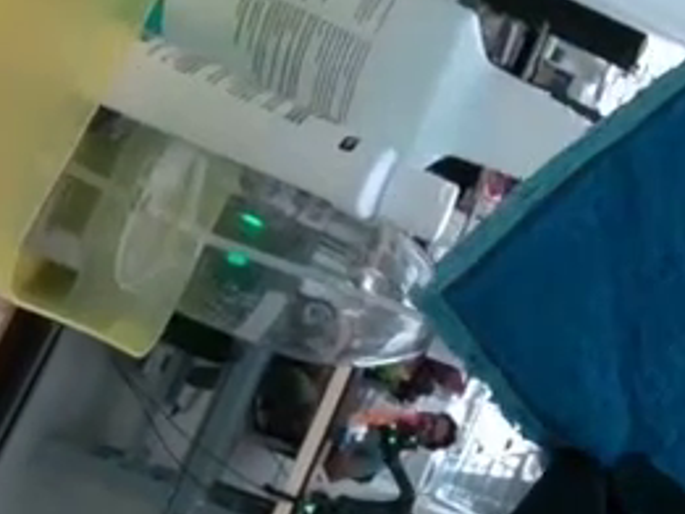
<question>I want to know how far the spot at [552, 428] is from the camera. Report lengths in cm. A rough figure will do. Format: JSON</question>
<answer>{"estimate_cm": 10}</answer>
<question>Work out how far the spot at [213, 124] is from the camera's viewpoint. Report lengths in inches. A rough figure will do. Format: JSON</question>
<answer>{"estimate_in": 14}</answer>
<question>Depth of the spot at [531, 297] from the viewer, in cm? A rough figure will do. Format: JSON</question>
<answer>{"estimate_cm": 10}</answer>
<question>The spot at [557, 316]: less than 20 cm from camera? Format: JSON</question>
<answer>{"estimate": true}</answer>
